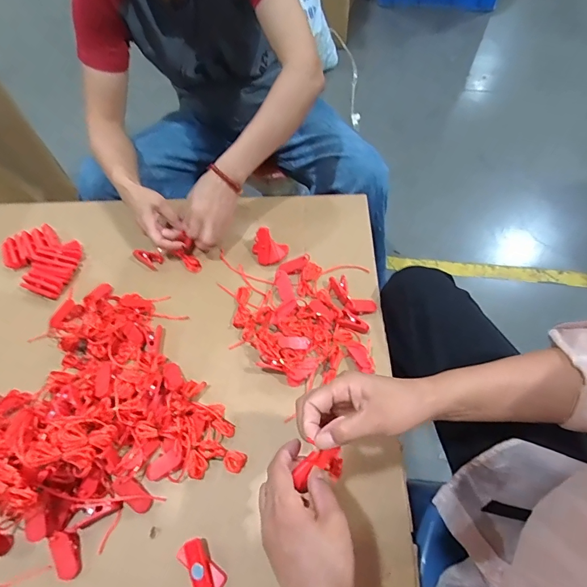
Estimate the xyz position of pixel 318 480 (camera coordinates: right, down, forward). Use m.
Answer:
(0.023, 0.167, 0.353)

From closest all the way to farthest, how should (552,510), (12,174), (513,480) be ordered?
(552,510) → (513,480) → (12,174)

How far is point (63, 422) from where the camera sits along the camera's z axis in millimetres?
462

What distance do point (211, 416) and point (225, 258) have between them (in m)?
0.261

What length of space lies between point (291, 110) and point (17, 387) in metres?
0.570

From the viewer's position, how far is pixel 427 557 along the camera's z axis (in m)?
0.525

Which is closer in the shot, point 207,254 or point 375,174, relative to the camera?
point 207,254

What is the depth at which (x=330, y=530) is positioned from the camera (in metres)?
0.313

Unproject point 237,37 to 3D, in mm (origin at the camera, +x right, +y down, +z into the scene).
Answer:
(-94, -436, 663)

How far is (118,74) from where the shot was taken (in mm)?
696

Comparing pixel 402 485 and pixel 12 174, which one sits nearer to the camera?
pixel 402 485

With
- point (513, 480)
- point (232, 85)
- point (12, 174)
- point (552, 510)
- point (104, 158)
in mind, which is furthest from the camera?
point (12, 174)

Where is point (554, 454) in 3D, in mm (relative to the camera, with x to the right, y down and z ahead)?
(291, 179, 428)

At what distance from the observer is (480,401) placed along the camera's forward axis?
1.202ft

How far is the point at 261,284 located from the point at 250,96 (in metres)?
0.439

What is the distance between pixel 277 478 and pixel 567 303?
1.069m

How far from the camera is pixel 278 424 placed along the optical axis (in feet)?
1.702

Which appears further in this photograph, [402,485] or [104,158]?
[104,158]

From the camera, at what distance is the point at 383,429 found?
0.329 m

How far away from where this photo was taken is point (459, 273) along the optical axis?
1.122 meters

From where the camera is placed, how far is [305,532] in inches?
12.19

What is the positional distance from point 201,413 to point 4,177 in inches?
32.62

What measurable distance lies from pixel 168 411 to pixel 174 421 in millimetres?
15
